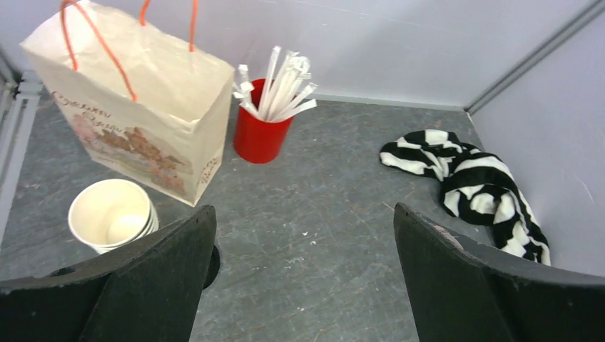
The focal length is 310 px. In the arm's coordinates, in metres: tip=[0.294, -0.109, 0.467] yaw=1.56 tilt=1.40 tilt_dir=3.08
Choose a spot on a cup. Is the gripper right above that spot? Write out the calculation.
Cup: pixel (112, 216)
Where the gripper would land: (228, 307)
Gap right in the picture ≈ -0.178 m
Gap up in the picture ≈ 0.096 m
Picture right, in the arm's axes = (cos(yaw), sin(yaw)) = (cos(1.56), sin(1.56)) = (0.011, 1.000)
Picture up, in the arm's axes = (-sin(yaw), cos(yaw)) = (-1.000, 0.011)
Move = gap right · picture right + gap up · picture up = -0.178 · (0.011, 1.000) + 0.096 · (-1.000, 0.011) = (-0.098, -0.177) m
Target = tip + move = (0.294, -0.109) + (-0.098, -0.177) = (0.196, -0.286) m
Length of the move = √((-0.098)² + (-0.177)²) = 0.202 m
Lined up (within 0.02 m)? 0.202 ≥ 0.02, so no
